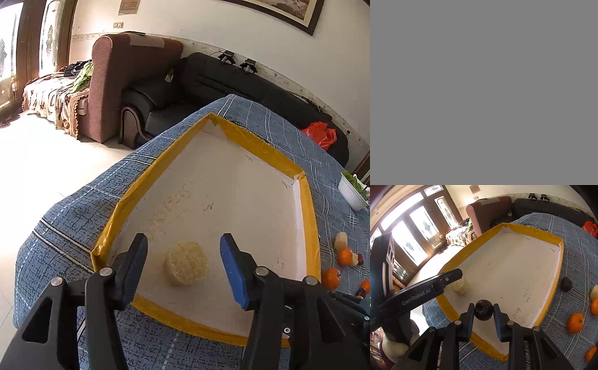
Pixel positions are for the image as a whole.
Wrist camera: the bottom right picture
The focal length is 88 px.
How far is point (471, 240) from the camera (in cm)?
148.1
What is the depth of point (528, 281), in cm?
15.9
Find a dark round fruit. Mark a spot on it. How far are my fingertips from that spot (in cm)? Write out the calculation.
Where the fingertips would meet: pixel (483, 307), depth ≈ 12.9 cm
Dark round fruit: pixel (483, 310), depth ≈ 11.3 cm
Forward = object depth - fingertip depth = 11.3 - 12.9 = -1.6 cm
Right of the fingertips ≈ 0.0 cm
Down from the fingertips ≈ -0.1 cm
Distance = √(forward² + right² + down²) = √((-1.6)² + 0.0² + (-0.1)²) = 1.6 cm
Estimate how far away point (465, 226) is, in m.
1.893
